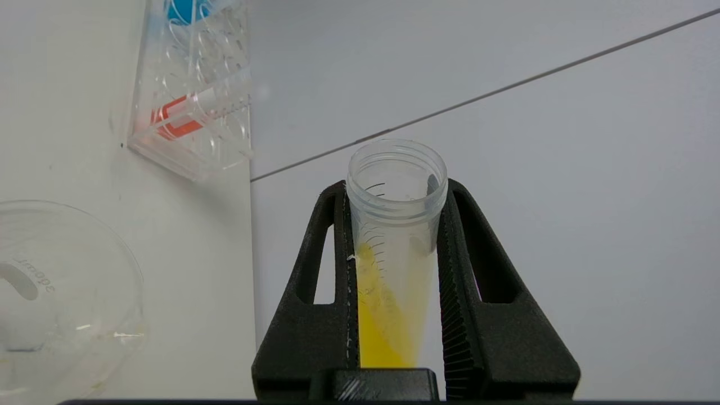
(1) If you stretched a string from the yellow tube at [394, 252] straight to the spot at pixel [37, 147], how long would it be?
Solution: 11 inches.
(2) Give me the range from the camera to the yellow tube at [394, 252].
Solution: 5 inches.
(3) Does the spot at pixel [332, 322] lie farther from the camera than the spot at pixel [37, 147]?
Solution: No.
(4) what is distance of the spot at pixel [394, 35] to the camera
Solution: 19 inches.
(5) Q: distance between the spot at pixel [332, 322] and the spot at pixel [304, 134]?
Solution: 17 inches.
